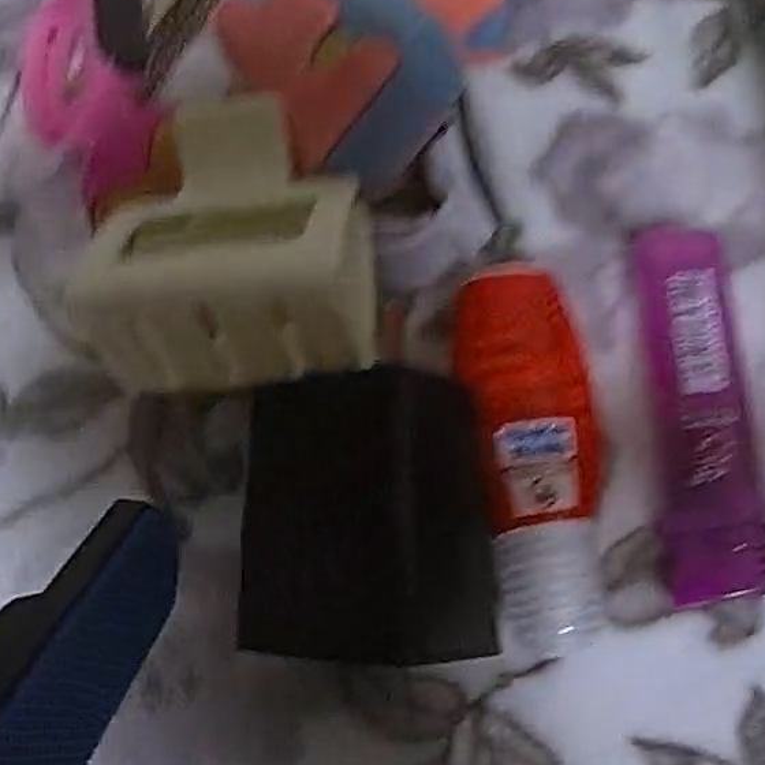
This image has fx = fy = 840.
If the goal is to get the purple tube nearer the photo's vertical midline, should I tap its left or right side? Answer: right
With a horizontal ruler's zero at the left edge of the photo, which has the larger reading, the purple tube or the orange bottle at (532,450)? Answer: the purple tube
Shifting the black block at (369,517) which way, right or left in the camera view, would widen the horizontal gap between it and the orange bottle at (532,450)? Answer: left
